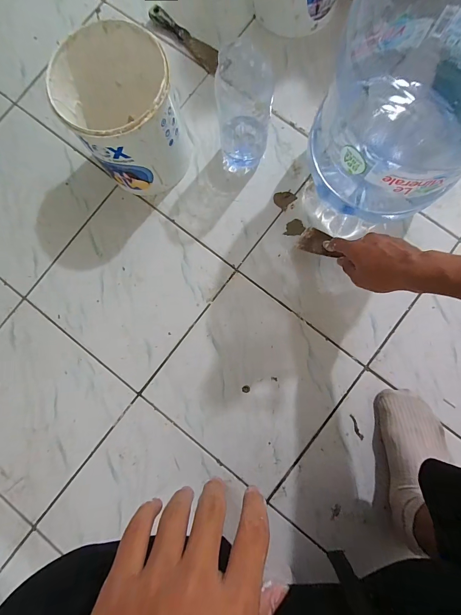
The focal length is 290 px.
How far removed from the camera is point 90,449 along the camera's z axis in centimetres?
55.3

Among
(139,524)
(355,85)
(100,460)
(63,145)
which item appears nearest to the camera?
(139,524)

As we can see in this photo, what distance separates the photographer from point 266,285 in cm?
56.4

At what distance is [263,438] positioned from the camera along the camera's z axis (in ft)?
1.76

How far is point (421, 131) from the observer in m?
0.49

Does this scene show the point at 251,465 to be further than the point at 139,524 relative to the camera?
Yes

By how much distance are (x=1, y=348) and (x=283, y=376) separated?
0.56 metres

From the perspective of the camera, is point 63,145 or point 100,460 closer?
point 100,460

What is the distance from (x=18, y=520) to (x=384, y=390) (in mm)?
723

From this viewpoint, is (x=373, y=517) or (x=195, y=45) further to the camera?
(x=195, y=45)

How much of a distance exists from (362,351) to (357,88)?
0.45 m

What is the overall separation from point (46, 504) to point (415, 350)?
744 mm

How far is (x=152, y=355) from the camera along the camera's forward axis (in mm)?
564

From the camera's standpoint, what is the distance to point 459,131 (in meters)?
0.46

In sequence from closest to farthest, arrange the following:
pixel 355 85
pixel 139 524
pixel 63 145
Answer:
pixel 139 524
pixel 355 85
pixel 63 145

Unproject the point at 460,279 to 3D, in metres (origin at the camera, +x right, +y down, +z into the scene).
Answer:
(0.243, -0.029, 0.310)

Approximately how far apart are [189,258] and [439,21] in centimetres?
50.7

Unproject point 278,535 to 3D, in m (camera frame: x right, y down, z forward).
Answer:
(0.083, 0.395, 0.508)

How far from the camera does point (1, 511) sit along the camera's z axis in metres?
0.56

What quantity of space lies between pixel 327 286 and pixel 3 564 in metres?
0.80

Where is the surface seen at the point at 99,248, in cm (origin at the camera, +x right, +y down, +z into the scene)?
(-26.1, -11.9, 58.7)

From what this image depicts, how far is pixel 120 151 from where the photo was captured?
1.493 feet

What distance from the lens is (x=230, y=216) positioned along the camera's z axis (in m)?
0.59
